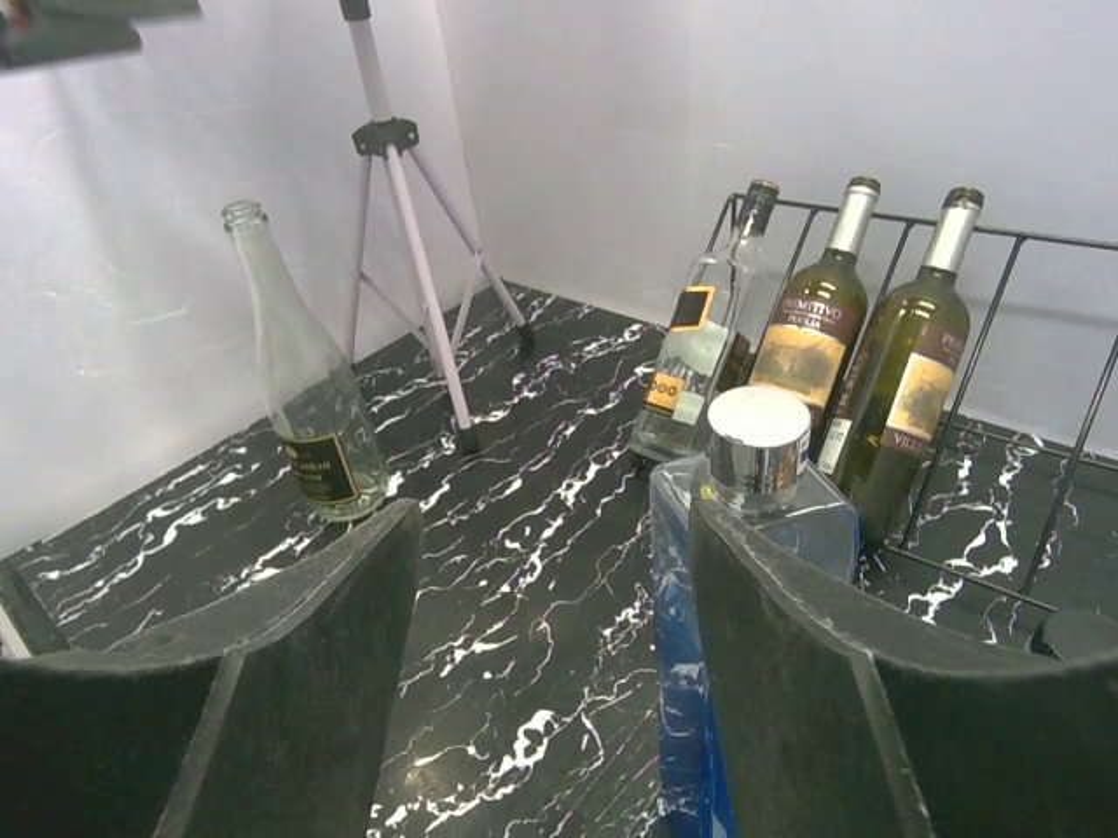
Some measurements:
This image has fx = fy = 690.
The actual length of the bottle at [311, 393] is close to 30 cm.
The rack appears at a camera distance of 63 cm.
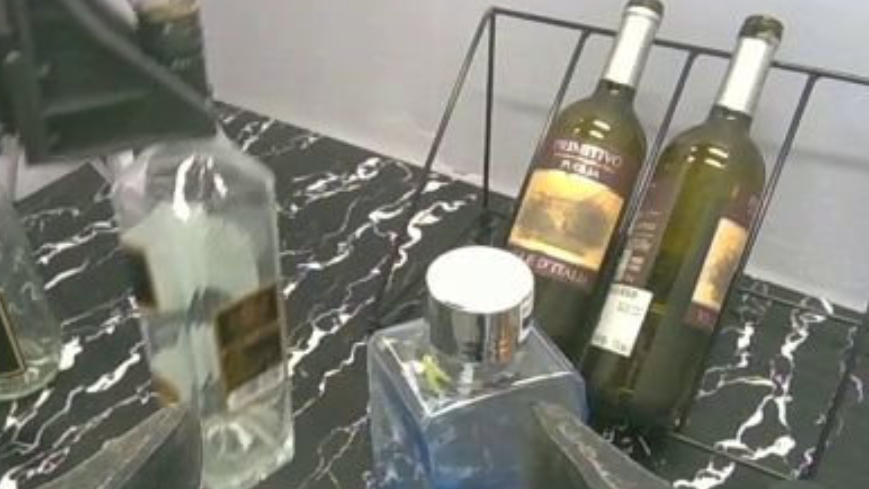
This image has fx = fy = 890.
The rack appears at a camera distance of 86 cm.
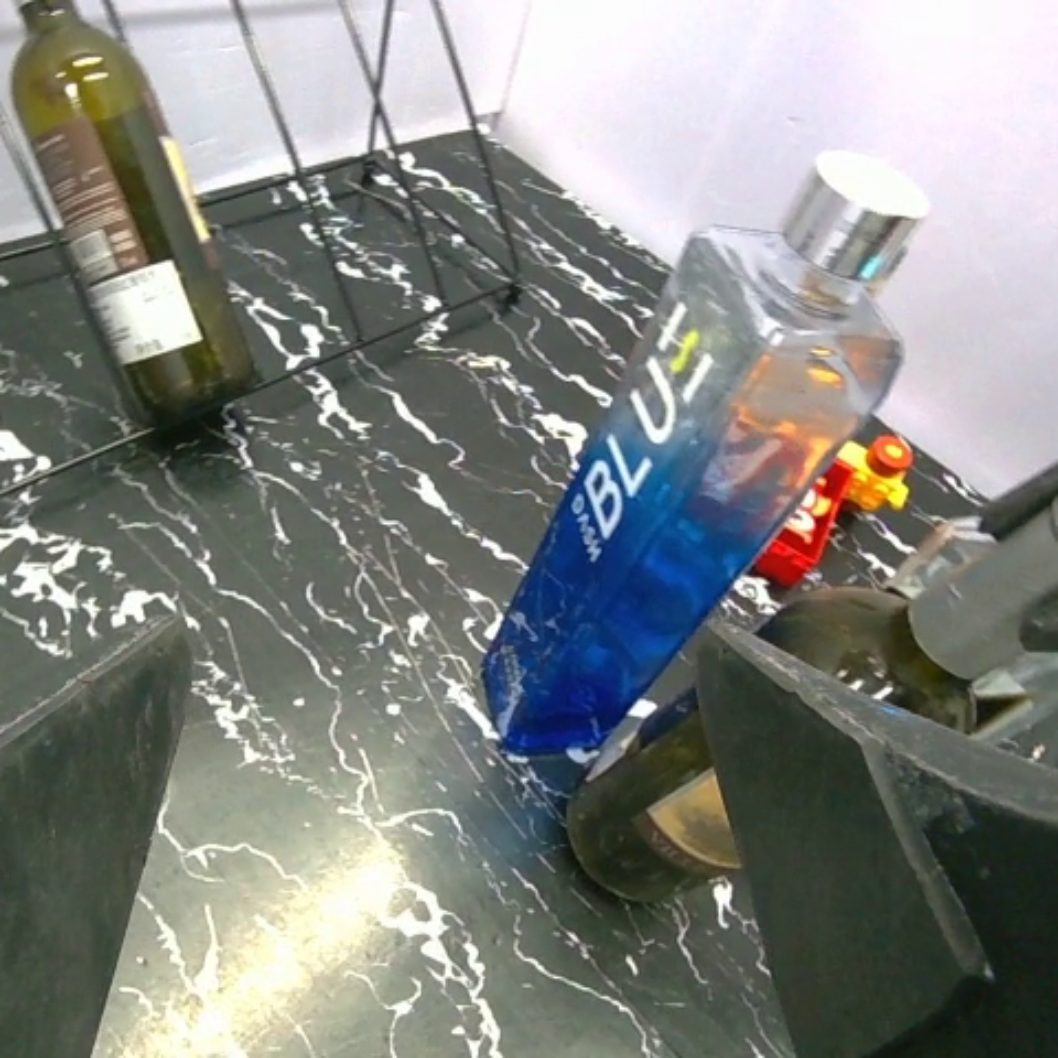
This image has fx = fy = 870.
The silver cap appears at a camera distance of 23 cm.
